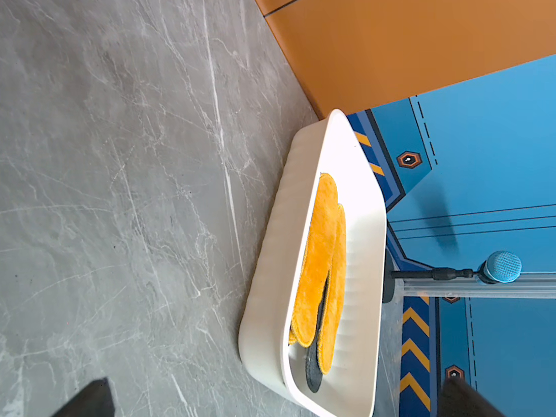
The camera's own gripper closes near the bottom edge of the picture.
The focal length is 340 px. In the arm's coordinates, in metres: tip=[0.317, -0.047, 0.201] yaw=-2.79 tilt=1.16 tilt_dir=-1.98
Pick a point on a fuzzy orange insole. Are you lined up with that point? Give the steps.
Fuzzy orange insole: pixel (321, 238)
Spot straight below the gripper: (1, 350)
Error right in the image ≈ 0.307 m
Error up in the image ≈ 0.097 m
Image right, in the arm's axes = (cos(yaw), sin(yaw)) = (cos(-2.79), sin(-2.79)) = (-0.939, -0.344)
Image up, in the arm's axes = (-sin(yaw), cos(yaw)) = (0.344, -0.939)
Move = error right * image right + error up * image up = 0.307 * (-0.939, -0.344) + 0.097 * (0.344, -0.939) = (-0.255, -0.197) m
New position = tip + move = (0.317, -0.047) + (-0.255, -0.197) = (0.062, -0.244) m
Distance to move = sqrt((-0.255)^2 + (-0.197)^2) = 0.322 m
Lined up (within 0.02 m)? 0.322 >= 0.02, so no
